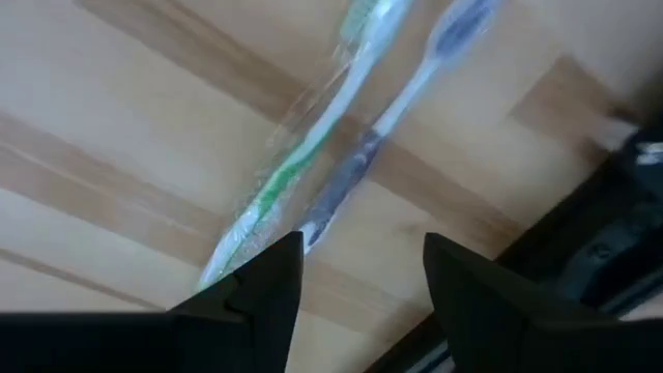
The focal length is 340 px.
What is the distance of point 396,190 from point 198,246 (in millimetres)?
100

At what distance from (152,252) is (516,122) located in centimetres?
17.8

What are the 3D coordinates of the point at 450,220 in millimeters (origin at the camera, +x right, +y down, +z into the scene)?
(58, 16, 163)

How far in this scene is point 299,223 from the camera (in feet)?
0.522

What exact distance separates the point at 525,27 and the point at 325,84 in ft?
0.246

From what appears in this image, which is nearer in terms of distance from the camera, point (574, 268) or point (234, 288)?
point (234, 288)

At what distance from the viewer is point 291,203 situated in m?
0.155

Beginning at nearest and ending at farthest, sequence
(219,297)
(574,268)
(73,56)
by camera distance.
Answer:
(219,297) → (73,56) → (574,268)

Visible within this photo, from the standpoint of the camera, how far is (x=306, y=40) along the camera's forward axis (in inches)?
4.72

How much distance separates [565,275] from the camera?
0.153 metres

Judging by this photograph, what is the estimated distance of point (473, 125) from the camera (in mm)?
139

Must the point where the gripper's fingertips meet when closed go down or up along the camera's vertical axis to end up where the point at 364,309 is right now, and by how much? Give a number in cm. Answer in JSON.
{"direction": "down", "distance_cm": 5.1}

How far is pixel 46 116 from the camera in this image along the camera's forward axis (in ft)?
0.426

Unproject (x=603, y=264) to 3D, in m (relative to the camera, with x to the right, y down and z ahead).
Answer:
(0.121, 0.034, 0.148)

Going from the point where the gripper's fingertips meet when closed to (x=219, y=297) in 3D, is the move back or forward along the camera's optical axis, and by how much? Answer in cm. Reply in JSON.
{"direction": "back", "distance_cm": 4.6}

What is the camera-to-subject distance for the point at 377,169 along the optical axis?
14.7cm

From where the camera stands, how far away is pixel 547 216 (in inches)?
6.39

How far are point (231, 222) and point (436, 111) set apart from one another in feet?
0.340

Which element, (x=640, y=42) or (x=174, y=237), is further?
(x=174, y=237)

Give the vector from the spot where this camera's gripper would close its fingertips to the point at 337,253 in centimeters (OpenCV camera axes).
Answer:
(-0.8, 1.5, 6.2)

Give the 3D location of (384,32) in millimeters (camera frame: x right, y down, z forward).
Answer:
(19, -55, 119)

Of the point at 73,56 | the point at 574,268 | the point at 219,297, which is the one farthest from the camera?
the point at 574,268

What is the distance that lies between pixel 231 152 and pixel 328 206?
0.161 feet

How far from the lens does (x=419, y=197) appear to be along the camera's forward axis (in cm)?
15.6

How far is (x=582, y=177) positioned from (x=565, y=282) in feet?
0.161

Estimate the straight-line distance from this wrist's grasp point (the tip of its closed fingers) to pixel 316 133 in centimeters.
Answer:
5.3

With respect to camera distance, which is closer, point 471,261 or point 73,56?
point 471,261
